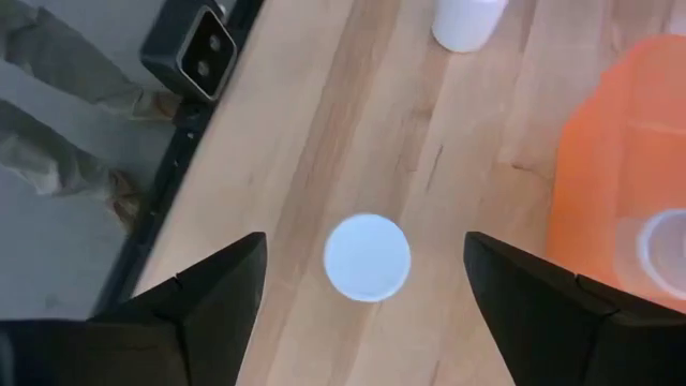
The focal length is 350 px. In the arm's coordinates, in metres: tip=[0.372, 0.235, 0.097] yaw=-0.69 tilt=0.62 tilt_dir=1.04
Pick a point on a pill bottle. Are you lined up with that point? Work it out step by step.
Pill bottle: pixel (366, 257)
Going straight down, the gripper lands at: (376, 258)
Error right in the image ~ -0.004 m
Error up in the image ~ 0.000 m
Image right, in the arm's axes = (cos(yaw), sin(yaw)) = (cos(-0.69), sin(-0.69)) = (0.771, -0.637)
Image up, in the arm's axes = (-sin(yaw), cos(yaw)) = (0.637, 0.771)
Move = error right * image right + error up * image up = -0.004 * (0.771, -0.637) + 0.000 * (0.637, 0.771) = (-0.003, 0.003) m
New position = tip + move = (0.372, 0.235) + (-0.003, 0.003) = (0.369, 0.238) m
Length of the move = sqrt((-0.003)**2 + 0.003**2) = 0.004 m
Lined up (within 0.02 m)? 0.004 < 0.02, so yes
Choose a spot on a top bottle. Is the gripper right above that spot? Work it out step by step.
Top bottle: pixel (465, 25)
Going straight down, the gripper lands at: (376, 258)
Error right in the image ~ 0.057 m
Error up in the image ~ 0.142 m
Image right, in the arm's axes = (cos(yaw), sin(yaw)) = (cos(-0.69), sin(-0.69)) = (0.771, -0.637)
Image up, in the arm's axes = (-sin(yaw), cos(yaw)) = (0.637, 0.771)
Move = error right * image right + error up * image up = 0.057 * (0.771, -0.637) + 0.142 * (0.637, 0.771) = (0.134, 0.073) m
New position = tip + move = (0.372, 0.235) + (0.134, 0.073) = (0.506, 0.308) m
Length of the move = sqrt(0.134**2 + 0.073**2) = 0.153 m
Lined up (within 0.02 m)? 0.153 >= 0.02, so no
